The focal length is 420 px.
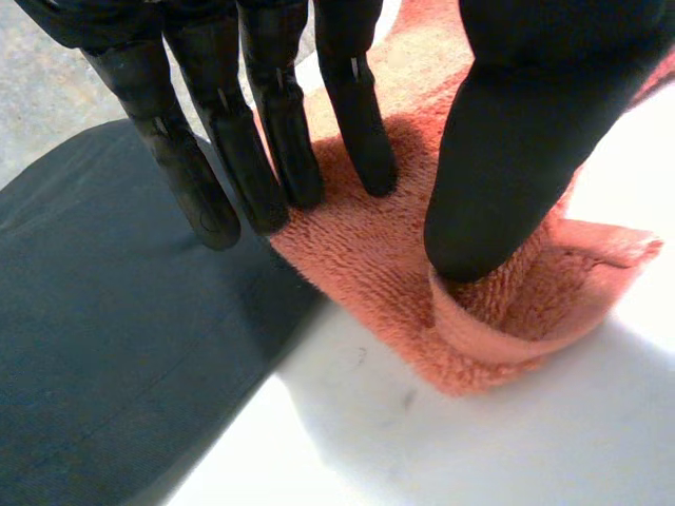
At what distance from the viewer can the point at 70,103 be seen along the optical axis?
21.32 inches

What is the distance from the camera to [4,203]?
0.888ft

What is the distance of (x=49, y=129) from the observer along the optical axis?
542mm

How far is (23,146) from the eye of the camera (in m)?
0.537

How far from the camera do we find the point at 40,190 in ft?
0.821

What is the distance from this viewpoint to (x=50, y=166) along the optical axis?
0.270m

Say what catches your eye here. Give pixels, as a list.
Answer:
- towel (360, 263)
